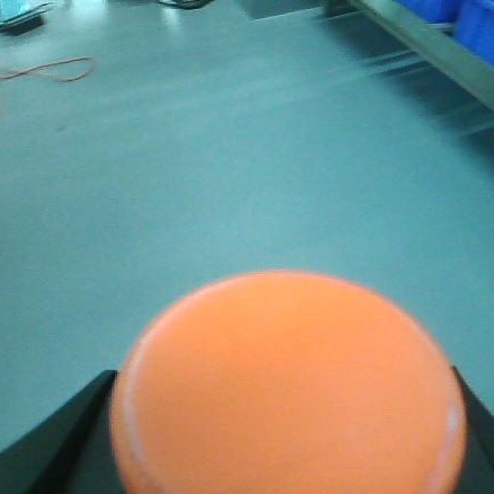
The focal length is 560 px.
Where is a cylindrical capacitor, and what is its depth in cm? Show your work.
Position in the image: (288, 406)
Edges: (111, 405), (464, 405)
Size in pixels = 464 - 111 = 353 px
True size: about 5.3 cm
Distance = focal length * true size / size in pixels = 560 * 5.3 / 353 = 8.4 cm
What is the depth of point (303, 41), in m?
2.56
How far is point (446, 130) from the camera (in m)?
1.98
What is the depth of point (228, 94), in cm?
227.7
